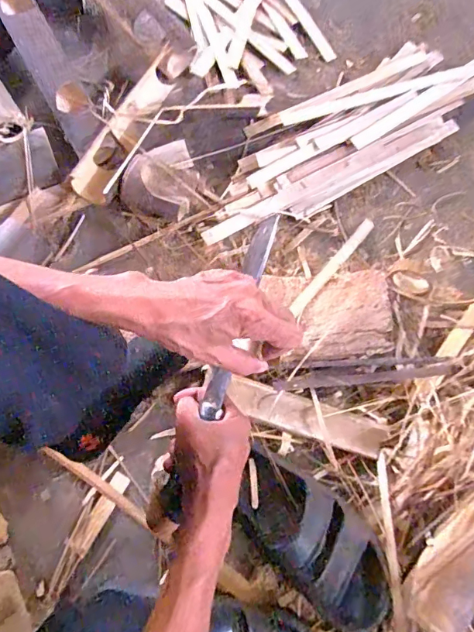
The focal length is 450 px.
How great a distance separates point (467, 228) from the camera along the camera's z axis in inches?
28.46

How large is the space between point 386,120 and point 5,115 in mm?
597

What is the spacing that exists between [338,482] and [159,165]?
0.508 metres

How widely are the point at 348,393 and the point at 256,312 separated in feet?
1.024

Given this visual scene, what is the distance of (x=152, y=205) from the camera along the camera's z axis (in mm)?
671

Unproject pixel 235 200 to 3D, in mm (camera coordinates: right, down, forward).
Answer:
(-3, -180, 689)

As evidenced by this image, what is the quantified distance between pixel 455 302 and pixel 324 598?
1.401ft

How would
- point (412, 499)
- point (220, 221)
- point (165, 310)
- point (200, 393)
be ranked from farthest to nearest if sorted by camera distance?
point (220, 221) > point (412, 499) > point (200, 393) > point (165, 310)

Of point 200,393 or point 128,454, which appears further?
point 128,454

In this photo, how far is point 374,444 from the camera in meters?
0.608

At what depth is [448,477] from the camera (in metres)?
0.568

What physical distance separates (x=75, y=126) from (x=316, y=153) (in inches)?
14.90

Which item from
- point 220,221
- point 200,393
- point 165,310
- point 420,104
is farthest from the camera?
point 420,104

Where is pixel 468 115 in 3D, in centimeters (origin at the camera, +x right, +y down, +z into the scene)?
(38.6, -34.1, 77.4)

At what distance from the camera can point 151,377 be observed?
0.555 metres

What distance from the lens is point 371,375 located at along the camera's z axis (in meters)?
0.623

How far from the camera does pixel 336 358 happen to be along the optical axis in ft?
2.017

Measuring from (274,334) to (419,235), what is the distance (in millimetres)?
460

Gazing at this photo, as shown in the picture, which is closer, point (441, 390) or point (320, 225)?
point (441, 390)

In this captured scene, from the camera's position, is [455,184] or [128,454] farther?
[455,184]

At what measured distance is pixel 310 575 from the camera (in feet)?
1.846

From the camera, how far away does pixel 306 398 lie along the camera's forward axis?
60.4 cm

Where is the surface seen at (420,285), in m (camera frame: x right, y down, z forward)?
(0.261, -0.046, 0.672)
